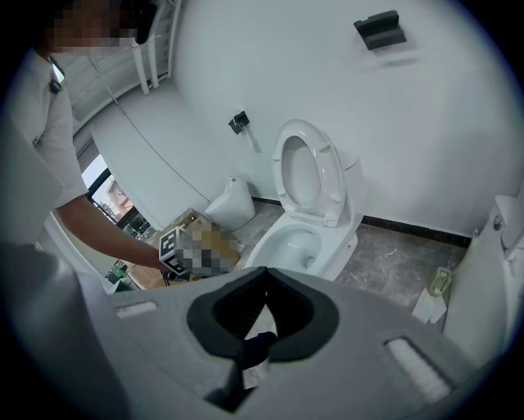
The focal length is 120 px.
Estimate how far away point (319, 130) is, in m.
0.348
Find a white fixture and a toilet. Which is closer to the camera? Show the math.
White fixture: pixel (232, 210), depth ~ 144.8 cm
Toilet: pixel (304, 148), depth ~ 45.9 cm
Compare the depths: 45.9 < 144.8
Answer: toilet
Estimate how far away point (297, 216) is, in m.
0.602
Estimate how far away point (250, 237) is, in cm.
135.8
